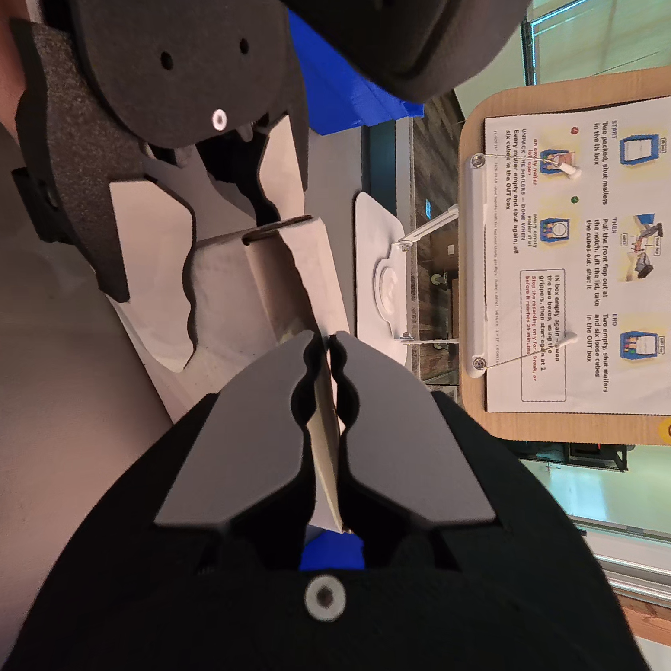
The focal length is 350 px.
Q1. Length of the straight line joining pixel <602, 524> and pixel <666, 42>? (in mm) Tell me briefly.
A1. 4775 millimetres

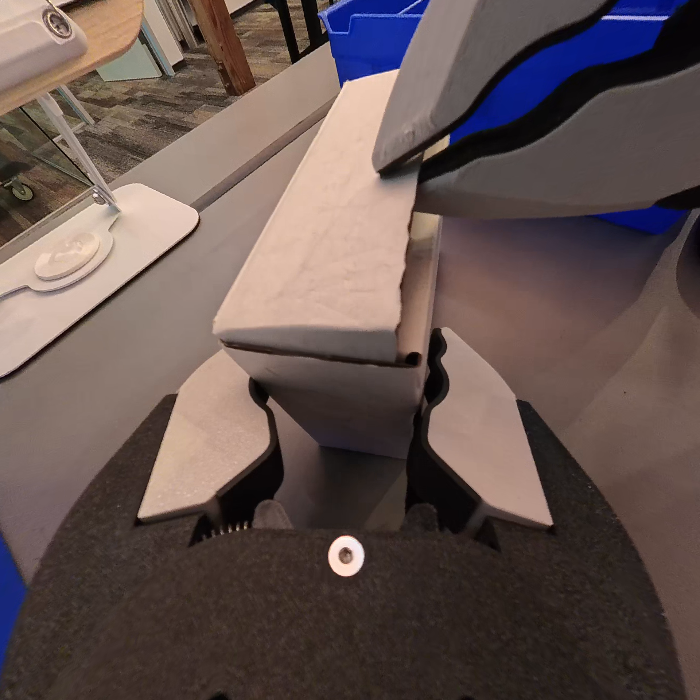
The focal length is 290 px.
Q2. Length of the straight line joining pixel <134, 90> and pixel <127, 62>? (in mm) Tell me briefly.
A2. 382 millimetres

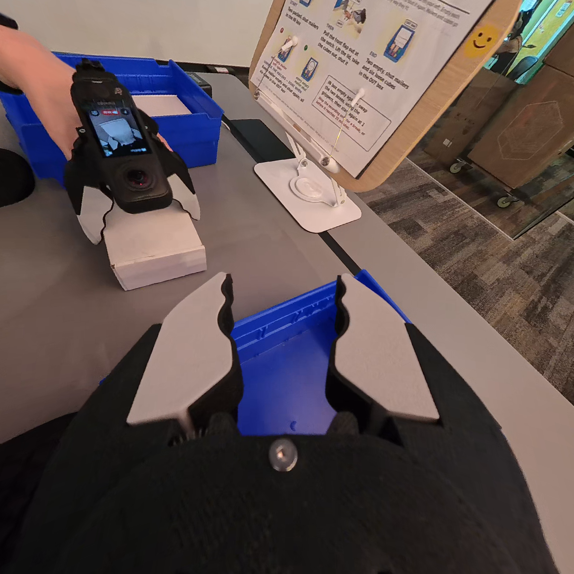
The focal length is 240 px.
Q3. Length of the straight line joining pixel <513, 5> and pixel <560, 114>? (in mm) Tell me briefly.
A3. 2724 millimetres

